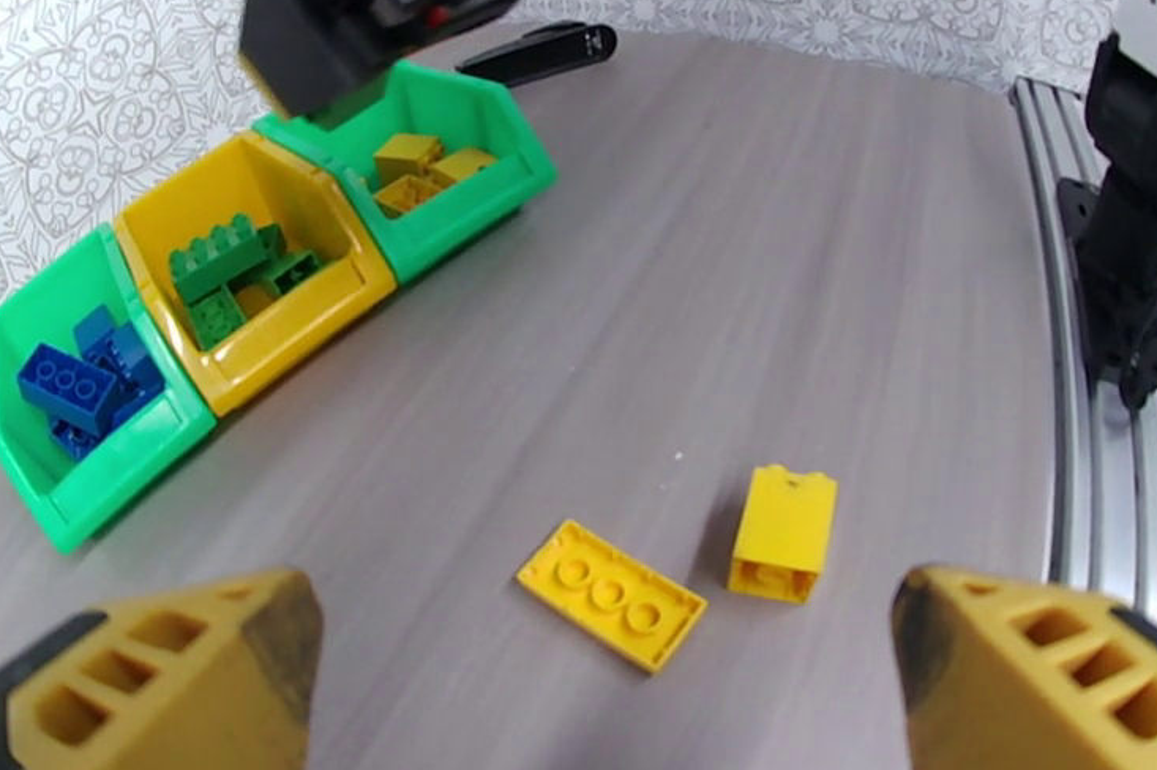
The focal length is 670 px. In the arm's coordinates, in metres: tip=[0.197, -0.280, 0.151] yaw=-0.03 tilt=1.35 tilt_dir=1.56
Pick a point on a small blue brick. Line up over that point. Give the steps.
Small blue brick: pixel (73, 390)
Going straight down, the gripper lands at: (638, 759)
Error right in the image ~ -0.292 m
Error up in the image ~ 0.135 m
Image right, in the arm's axes = (cos(yaw), sin(yaw)) = (cos(-0.03), sin(-0.03)) = (1.000, -0.030)
Image up, in the arm's axes = (-sin(yaw), cos(yaw)) = (0.030, 1.000)
Move = error right * image right + error up * image up = -0.292 * (1.000, -0.030) + 0.135 * (0.030, 1.000) = (-0.288, 0.144) m
New position = tip + move = (0.197, -0.280) + (-0.288, 0.144) = (-0.091, -0.136) m
Length of the move = sqrt((-0.288)**2 + 0.144**2) = 0.322 m
Lined up to begin with (within 0.02 m)? 0.322 >= 0.02, so no
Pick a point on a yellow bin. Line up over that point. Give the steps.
Yellow bin: pixel (253, 177)
Going straight down, the gripper lands at: (638, 759)
Error right in the image ~ -0.243 m
Error up in the image ~ 0.329 m
Image right, in the arm's axes = (cos(yaw), sin(yaw)) = (cos(-0.03), sin(-0.03)) = (1.000, -0.030)
Image up, in the arm's axes = (-sin(yaw), cos(yaw)) = (0.030, 1.000)
Move = error right * image right + error up * image up = -0.243 * (1.000, -0.030) + 0.329 * (0.030, 1.000) = (-0.233, 0.336) m
New position = tip + move = (0.197, -0.280) + (-0.233, 0.336) = (-0.036, 0.056) m
Length of the move = sqrt((-0.233)**2 + 0.336**2) = 0.409 m
Lined up to begin with (within 0.02 m)? 0.409 >= 0.02, so no
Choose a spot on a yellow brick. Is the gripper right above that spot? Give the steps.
Yellow brick: pixel (788, 516)
Going straight down, the gripper lands at: (638, 759)
Error right in the image ~ 0.057 m
Error up in the image ~ 0.077 m
Image right, in the arm's axes = (cos(yaw), sin(yaw)) = (cos(-0.03), sin(-0.03)) = (1.000, -0.030)
Image up, in the arm's axes = (-sin(yaw), cos(yaw)) = (0.030, 1.000)
Move = error right * image right + error up * image up = 0.057 * (1.000, -0.030) + 0.077 * (0.030, 1.000) = (0.059, 0.075) m
New position = tip + move = (0.197, -0.280) + (0.059, 0.075) = (0.256, -0.205) m
Length of the move = sqrt(0.059**2 + 0.075**2) = 0.095 m
Lined up (within 0.02 m)? 0.095 >= 0.02, so no
